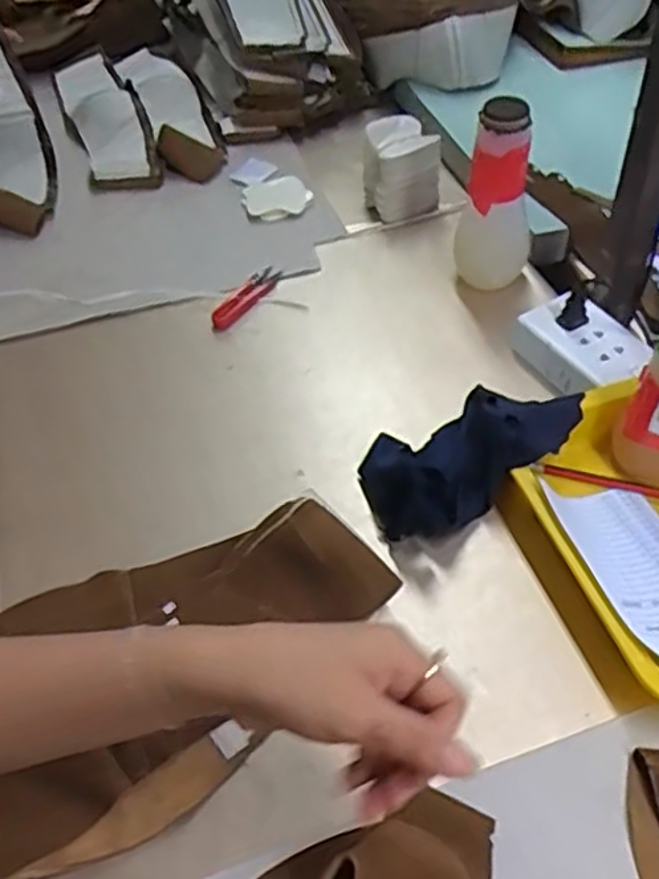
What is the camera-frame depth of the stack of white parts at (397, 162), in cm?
85.4
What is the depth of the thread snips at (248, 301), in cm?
76.9
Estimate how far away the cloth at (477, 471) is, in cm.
61.3
